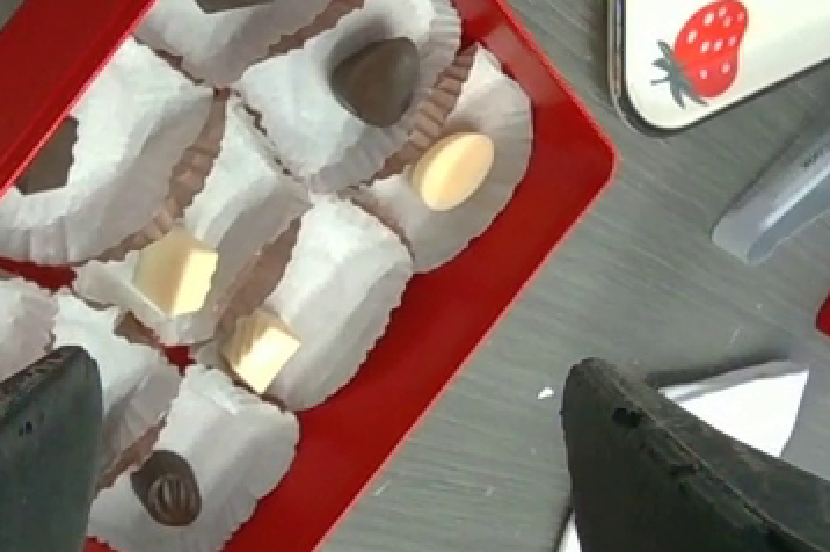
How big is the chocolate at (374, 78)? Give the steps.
Actual size ~ 3.1 cm
Edge pixels: (374, 42), (374, 126)
Size in pixels = 126 - 42 = 84 px
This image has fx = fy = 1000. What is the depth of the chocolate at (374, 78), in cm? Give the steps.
Distance from the camera = focal length * actual size / size in pixels = 1000 * 3.1 / 84 = 36.9 cm
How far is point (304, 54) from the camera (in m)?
0.35
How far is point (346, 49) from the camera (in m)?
0.36
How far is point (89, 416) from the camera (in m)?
0.14
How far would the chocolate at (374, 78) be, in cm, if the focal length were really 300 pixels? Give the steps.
Distance from the camera = focal length * actual size / size in pixels = 300 * 3.1 / 84 = 11.1 cm
